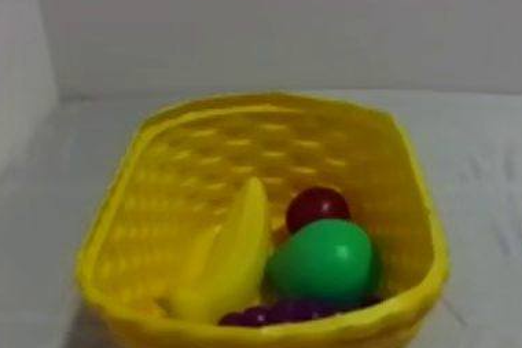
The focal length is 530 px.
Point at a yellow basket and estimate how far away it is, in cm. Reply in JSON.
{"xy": [260, 339], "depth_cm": 21.5}
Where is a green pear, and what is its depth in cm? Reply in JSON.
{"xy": [322, 260], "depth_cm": 32.0}
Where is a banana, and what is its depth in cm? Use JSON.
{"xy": [230, 253], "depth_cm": 34.3}
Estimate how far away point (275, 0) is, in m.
0.588
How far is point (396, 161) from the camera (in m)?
0.338
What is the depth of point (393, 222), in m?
0.336
